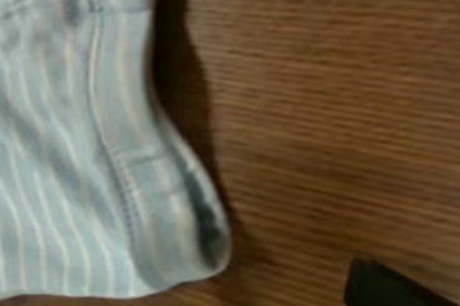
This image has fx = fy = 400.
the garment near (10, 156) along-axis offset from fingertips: 6.7 cm
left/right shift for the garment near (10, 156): Left by 6.5 cm
